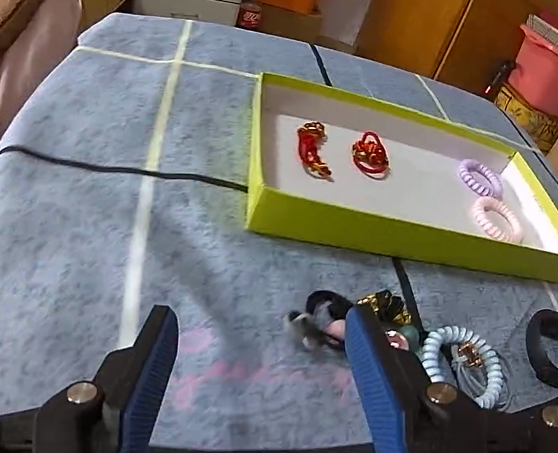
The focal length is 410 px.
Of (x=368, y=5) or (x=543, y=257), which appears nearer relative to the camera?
(x=543, y=257)

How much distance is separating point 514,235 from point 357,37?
1.771m

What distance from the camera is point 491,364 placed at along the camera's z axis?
0.638 ft

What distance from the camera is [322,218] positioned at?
0.222 meters

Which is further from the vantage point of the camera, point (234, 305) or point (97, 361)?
point (234, 305)

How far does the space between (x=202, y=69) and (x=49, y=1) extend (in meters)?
0.498

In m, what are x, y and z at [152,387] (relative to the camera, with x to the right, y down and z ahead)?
(-0.029, 0.038, 0.086)

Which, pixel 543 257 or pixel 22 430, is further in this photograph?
pixel 543 257

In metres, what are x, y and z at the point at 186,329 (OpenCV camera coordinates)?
(-0.042, 0.047, 0.178)

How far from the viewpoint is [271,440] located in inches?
5.98

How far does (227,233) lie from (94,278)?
7.8cm

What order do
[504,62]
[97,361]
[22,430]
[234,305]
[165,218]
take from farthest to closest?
[504,62] > [165,218] > [234,305] > [97,361] > [22,430]

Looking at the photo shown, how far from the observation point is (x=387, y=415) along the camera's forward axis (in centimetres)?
7.9

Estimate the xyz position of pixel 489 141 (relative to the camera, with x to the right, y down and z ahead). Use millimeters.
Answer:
(213, -83, 362)

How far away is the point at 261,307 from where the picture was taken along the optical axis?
20.0cm

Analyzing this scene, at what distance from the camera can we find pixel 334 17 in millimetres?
1743

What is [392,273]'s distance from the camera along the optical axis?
242 millimetres

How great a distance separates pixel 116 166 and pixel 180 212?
0.177 ft

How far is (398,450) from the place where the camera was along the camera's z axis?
6.8cm

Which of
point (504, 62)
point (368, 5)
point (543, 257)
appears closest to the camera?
point (543, 257)

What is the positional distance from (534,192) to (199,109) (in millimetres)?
319

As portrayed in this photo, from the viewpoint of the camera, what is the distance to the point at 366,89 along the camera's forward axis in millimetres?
421

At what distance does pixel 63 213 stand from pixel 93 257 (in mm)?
34
